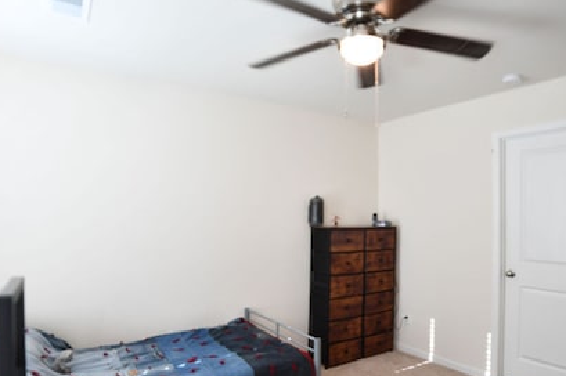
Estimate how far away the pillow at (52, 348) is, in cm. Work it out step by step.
Edges: (25, 335), (72, 360)
Actual span ~ 33.1 cm
Apparent span = sqrt((72 - 25)**2 + (360 - 335)**2) = 53 px
Focal length ~ 380 px
Depth = focal length * actual span / apparent span = 380 * 33.1 / 53 = 237.3 cm
